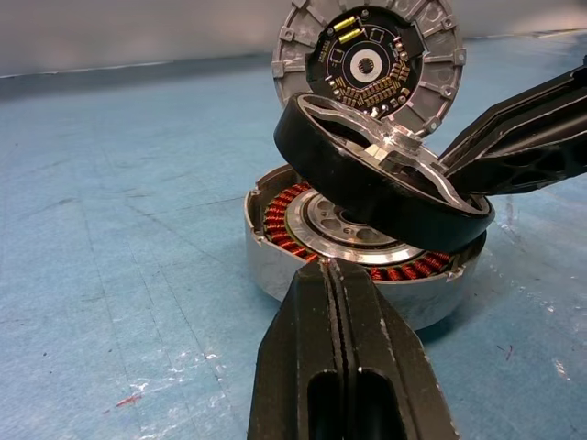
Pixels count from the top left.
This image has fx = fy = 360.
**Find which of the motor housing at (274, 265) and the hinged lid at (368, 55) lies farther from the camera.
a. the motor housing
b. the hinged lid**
b

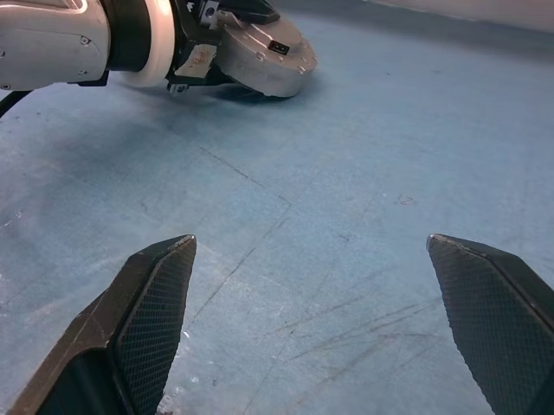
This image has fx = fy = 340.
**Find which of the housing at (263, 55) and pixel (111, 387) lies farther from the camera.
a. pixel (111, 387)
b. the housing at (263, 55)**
b

